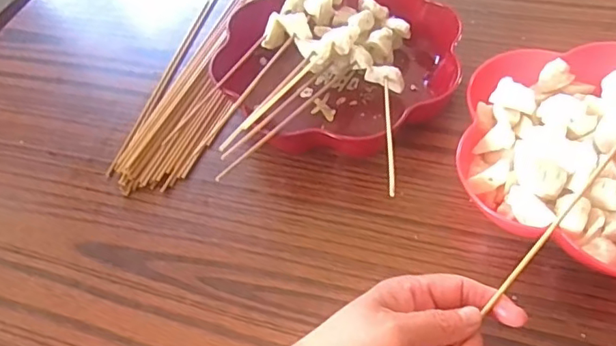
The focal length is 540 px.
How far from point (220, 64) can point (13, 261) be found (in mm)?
221

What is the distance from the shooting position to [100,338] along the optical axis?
1.240ft

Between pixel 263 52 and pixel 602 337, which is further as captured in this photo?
pixel 263 52

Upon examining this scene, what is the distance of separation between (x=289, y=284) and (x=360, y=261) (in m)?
0.053

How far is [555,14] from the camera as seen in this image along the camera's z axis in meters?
0.513

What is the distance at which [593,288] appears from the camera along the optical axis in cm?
34.8

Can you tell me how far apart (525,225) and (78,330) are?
0.313 metres

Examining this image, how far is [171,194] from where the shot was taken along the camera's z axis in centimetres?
44.1

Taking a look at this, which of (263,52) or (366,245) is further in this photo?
(263,52)

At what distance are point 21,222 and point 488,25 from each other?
44.7cm

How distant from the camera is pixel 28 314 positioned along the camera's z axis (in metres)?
0.398

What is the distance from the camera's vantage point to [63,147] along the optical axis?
0.484 metres

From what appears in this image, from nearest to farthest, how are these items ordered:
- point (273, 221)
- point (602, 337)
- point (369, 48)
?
point (602, 337) → point (273, 221) → point (369, 48)

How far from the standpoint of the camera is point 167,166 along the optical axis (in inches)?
17.83

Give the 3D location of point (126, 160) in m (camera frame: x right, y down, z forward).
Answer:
(-0.150, -0.011, 0.459)

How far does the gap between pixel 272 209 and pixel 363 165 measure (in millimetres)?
81

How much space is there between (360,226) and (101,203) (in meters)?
0.209

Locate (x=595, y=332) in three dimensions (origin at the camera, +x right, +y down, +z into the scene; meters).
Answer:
(0.183, 0.101, 0.331)

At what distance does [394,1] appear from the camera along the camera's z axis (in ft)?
1.635

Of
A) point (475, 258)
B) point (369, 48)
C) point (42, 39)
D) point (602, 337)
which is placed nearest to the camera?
point (602, 337)

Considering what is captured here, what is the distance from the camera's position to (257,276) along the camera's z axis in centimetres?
38.7

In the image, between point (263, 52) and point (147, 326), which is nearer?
point (147, 326)

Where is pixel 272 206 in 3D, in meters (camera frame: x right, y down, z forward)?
(-0.027, 0.026, 0.423)
